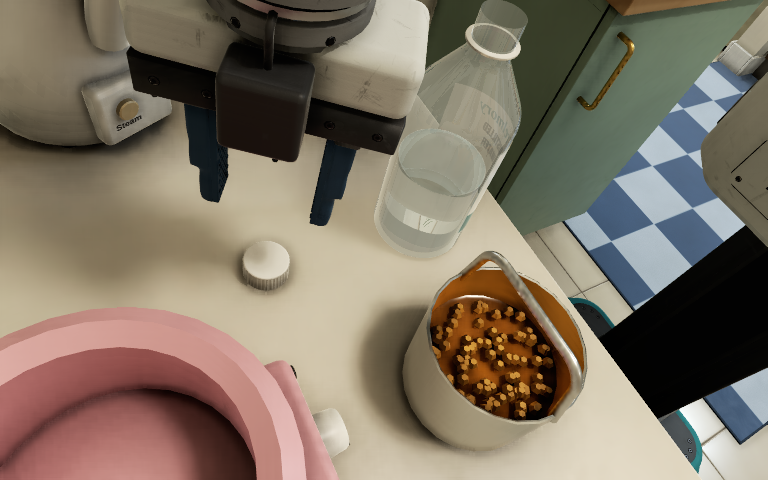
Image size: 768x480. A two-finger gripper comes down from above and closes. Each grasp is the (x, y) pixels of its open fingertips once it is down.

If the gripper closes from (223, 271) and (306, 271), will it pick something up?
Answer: Yes

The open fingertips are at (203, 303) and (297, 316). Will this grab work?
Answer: No

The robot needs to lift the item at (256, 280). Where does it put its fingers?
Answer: [[226, 268], [303, 270]]

